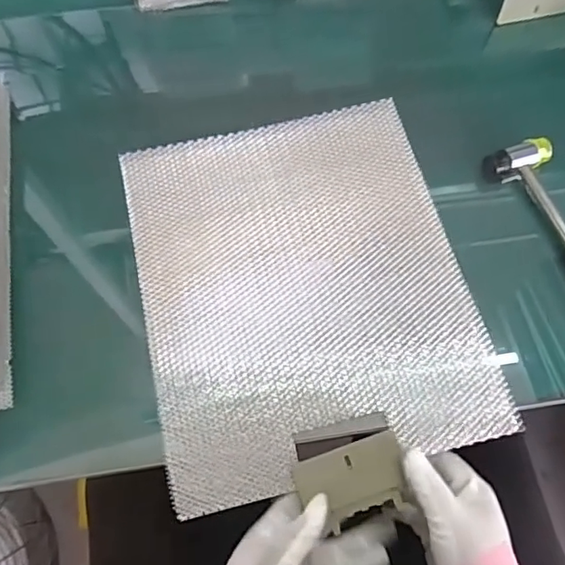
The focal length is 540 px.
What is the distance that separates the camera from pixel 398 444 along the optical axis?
42.3 centimetres

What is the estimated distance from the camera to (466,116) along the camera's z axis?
953mm

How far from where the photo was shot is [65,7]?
2.843ft

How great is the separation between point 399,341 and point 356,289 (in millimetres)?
58

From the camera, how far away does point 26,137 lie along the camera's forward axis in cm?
100.0

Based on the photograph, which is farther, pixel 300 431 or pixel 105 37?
pixel 105 37

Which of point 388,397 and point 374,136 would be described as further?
point 374,136

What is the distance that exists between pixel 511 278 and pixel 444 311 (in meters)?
0.742

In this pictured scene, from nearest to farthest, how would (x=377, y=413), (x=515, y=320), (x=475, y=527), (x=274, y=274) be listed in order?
(x=475, y=527)
(x=377, y=413)
(x=274, y=274)
(x=515, y=320)

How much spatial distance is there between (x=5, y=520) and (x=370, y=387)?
758 millimetres

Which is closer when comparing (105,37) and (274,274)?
(274,274)

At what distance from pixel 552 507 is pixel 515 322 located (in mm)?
365

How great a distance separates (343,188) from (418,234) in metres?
0.083

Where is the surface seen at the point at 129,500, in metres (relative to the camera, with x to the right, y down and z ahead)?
(-0.181, 0.256, 0.632)

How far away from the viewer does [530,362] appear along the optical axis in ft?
3.708

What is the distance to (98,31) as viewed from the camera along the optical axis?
904 millimetres

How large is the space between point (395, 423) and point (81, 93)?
0.818 metres

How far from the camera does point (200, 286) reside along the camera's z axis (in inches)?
18.52

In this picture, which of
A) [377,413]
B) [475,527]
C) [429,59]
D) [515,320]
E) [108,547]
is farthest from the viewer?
[515,320]

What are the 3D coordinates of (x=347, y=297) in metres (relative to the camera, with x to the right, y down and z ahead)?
(0.057, 0.013, 0.468)

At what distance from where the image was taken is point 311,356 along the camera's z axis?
44.8 cm

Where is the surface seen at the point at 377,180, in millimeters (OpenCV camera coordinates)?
(90, -96, 506)

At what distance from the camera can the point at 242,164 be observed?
20.35 inches
